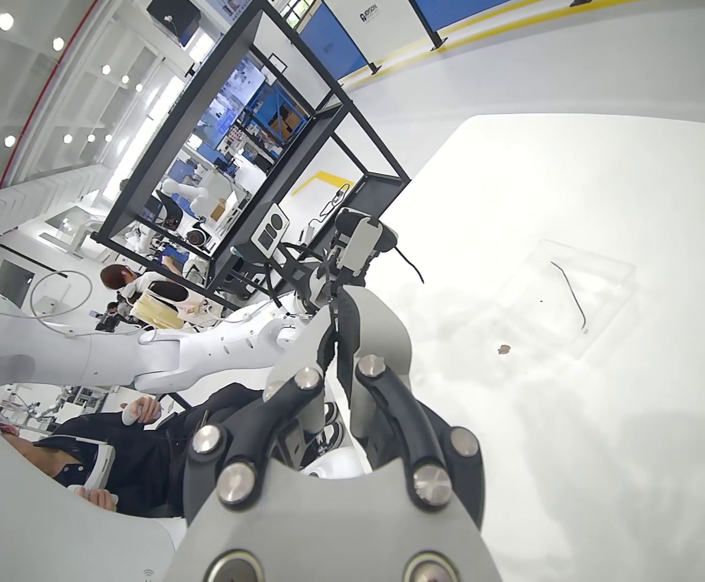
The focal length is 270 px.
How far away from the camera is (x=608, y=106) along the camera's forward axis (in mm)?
1049

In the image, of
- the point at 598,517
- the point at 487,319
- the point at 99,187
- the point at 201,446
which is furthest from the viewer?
the point at 99,187

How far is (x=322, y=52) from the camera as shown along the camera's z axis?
12.858 ft

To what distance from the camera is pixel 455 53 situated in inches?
92.67

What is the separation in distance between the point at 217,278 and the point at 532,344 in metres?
0.868

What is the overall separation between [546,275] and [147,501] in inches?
47.50

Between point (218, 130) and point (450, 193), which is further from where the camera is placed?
point (218, 130)

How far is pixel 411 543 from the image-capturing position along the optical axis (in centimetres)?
5.1

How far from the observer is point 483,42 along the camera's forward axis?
209.5 centimetres

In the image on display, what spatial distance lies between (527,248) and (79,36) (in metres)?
5.828

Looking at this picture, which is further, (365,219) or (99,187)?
(99,187)

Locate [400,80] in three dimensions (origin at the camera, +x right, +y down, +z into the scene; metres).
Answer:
(0.631, -2.451, 2.960)

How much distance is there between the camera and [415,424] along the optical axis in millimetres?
68

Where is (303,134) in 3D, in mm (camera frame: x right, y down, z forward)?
(-170, -634, 1054)

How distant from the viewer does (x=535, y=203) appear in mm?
368

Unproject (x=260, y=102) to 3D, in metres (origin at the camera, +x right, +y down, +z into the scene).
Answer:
(-1.042, -2.345, 3.192)

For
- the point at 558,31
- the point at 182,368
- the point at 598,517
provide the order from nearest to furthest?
the point at 598,517 < the point at 182,368 < the point at 558,31

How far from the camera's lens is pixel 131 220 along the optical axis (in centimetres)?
88.2

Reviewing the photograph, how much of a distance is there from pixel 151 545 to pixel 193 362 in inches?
9.75

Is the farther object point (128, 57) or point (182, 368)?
point (128, 57)

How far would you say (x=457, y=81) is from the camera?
2.075 metres

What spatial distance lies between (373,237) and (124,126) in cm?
606.2

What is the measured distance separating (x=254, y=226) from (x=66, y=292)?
5285 mm
